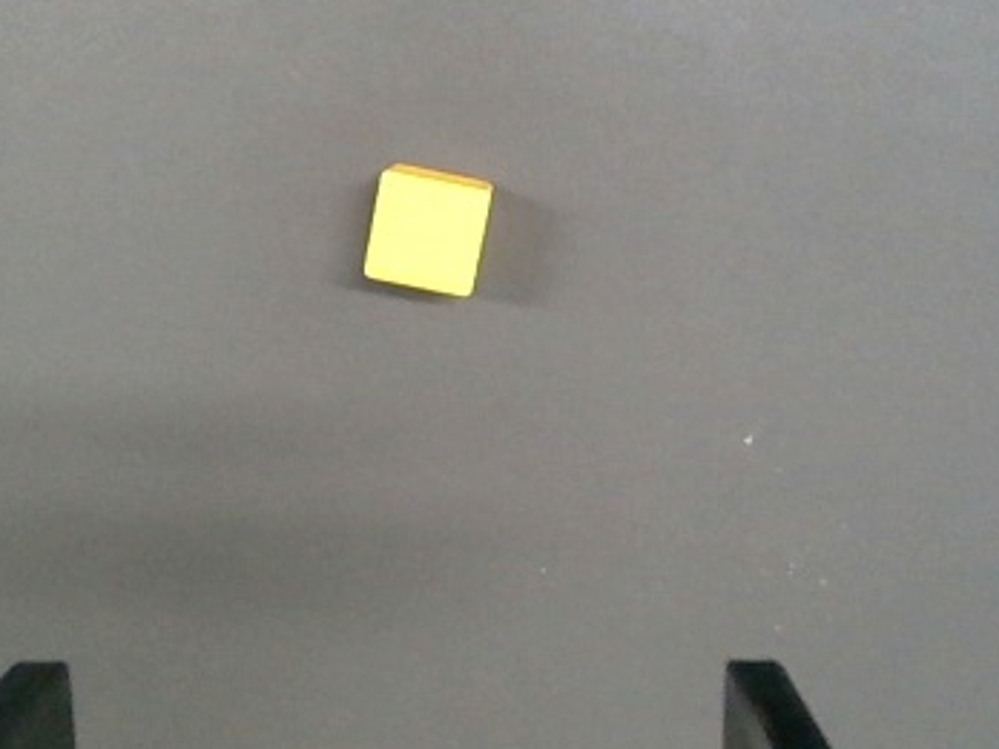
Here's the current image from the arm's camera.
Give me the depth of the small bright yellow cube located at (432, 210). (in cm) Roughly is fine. ~50 cm
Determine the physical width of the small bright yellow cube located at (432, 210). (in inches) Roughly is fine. ~2 in
